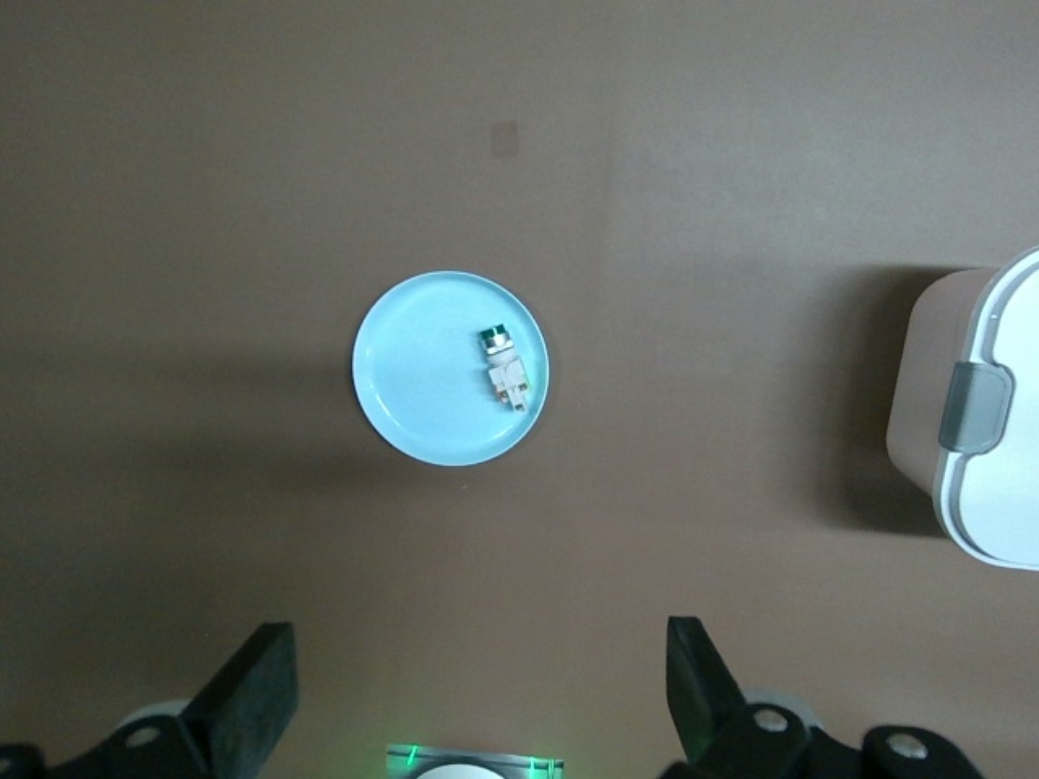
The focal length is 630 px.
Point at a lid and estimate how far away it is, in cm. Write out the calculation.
Location: (986, 486)
Opposite edges: (986, 288), (986, 560)
Size in pixels = 560 - 288 = 272 px
Physical size ≈ 19.9 cm
Depth = focal length · physical size / size in pixels = 630 · 19.9 / 272 = 46.1 cm
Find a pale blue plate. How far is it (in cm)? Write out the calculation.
Location: (424, 388)
Opposite edges: (353, 368), (547, 368)
Size in pixels = 547 - 353 = 194 px
Physical size ≈ 18.4 cm
Depth = focal length · physical size / size in pixels = 630 · 18.4 / 194 = 59.8 cm
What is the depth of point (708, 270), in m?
0.571
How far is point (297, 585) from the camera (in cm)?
66.0
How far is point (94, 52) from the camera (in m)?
0.557
